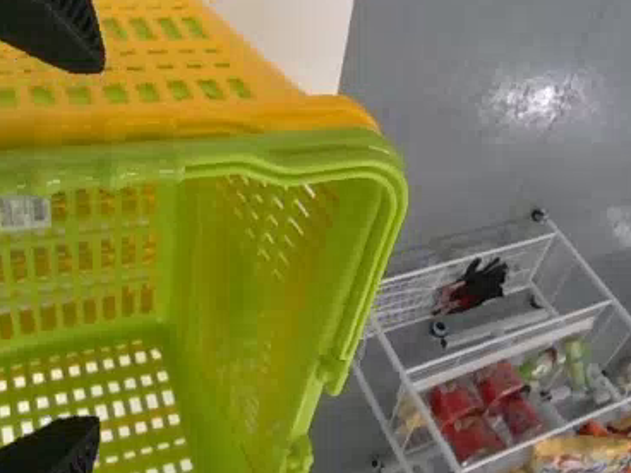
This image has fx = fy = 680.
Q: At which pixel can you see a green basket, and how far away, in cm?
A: column 228, row 403, 47.4 centimetres
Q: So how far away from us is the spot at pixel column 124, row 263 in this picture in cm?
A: 49.5
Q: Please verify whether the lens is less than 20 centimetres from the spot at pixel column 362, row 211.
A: no
